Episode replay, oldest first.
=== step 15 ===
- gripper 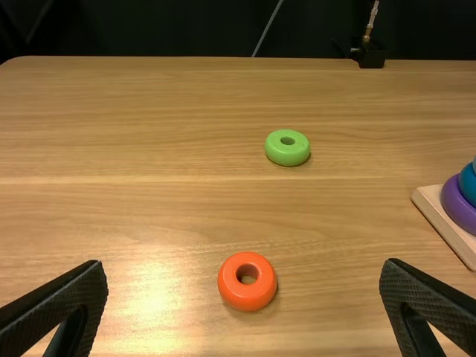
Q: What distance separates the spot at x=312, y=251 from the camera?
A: 24.9 centimeters
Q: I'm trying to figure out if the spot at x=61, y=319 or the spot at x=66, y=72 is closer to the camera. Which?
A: the spot at x=61, y=319
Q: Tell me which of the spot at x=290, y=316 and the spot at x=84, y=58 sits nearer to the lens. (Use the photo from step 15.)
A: the spot at x=290, y=316
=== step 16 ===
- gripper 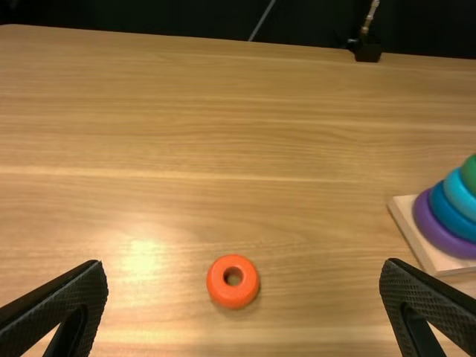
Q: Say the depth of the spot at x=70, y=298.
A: 6.6 centimeters
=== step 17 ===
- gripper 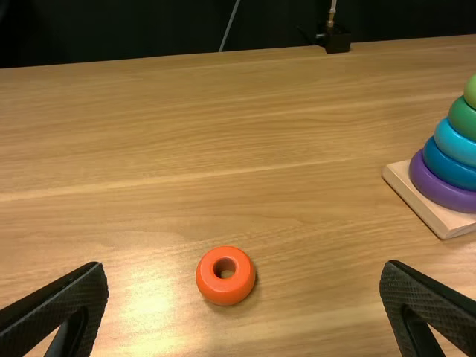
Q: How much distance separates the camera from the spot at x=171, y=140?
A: 36.0 centimeters
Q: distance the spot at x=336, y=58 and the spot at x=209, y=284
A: 48.8 centimeters
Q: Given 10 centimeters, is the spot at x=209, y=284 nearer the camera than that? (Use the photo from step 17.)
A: no
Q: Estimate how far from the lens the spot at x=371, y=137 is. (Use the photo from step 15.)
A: 37.9 centimeters
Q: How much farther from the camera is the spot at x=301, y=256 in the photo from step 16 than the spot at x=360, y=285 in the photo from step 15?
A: 4.9 centimeters
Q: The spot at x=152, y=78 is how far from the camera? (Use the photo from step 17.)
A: 48.8 centimeters
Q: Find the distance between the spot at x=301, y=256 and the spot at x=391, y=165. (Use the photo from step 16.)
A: 18.7 centimeters
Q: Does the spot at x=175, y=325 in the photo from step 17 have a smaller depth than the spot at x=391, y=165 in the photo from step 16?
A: yes
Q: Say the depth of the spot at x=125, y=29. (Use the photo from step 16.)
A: 59.3 centimeters
